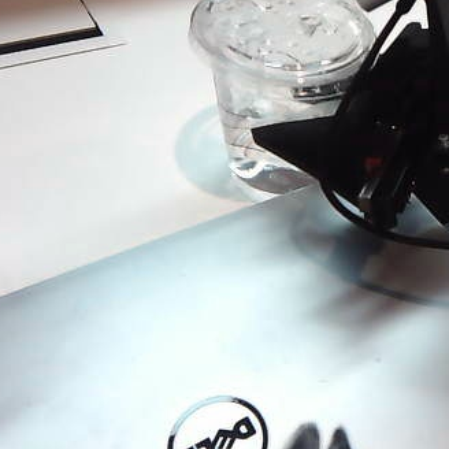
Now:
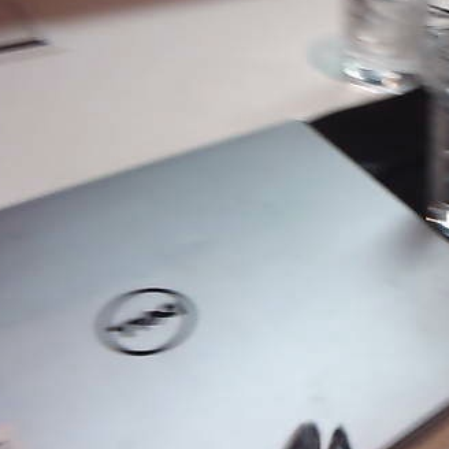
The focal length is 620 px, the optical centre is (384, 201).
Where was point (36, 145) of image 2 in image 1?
[95, 175]
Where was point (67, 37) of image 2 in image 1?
[126, 27]
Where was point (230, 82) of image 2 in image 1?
hidden
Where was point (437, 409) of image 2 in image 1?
out of view
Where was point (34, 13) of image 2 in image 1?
out of view
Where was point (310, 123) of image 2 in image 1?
hidden
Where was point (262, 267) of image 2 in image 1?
[346, 372]
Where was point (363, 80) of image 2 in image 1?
out of view
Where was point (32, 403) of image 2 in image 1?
out of view
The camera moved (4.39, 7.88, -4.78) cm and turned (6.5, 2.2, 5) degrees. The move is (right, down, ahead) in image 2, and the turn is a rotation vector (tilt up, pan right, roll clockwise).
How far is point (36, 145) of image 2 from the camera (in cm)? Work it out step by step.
In image 1: (95, 175)
Lens distortion: small
Without the rotation = (95, 175) rotated by (-6.5, -2.2, -5) degrees = (66, 272)
Shift in y = 272 − 145 = 127 px
Pixels from centre = 272 − 201 = 71 px
Depth = (focal length × move down − pixels from centre × move ahead) ÷ shift = (620 × 7.88 − 71 × (-4.78)) ÷ 127 = (4885.6 − (-339.38)) ÷ 127 = 5224.98 ÷ 127 = 41.1 cm
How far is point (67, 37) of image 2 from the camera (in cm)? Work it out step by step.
In image 1: (126, 27)
Lens distortion: small
Without the rotation = (126, 27) rotated by (-6.5, -2.2, -5) degrees = (93, 122)
Shift in y = 122 − 37 = 85 px
Pixels from centre = 122 − 201 = -79 px
Depth = (focal length × move down − pixels from centre × move ahead) ÷ shift = (620 × 7.88 − (-79) × (-4.78)) ÷ 85 = (4885.6 − 377.62) ÷ 85 = 4507.98 ÷ 85 = 53.0 cm
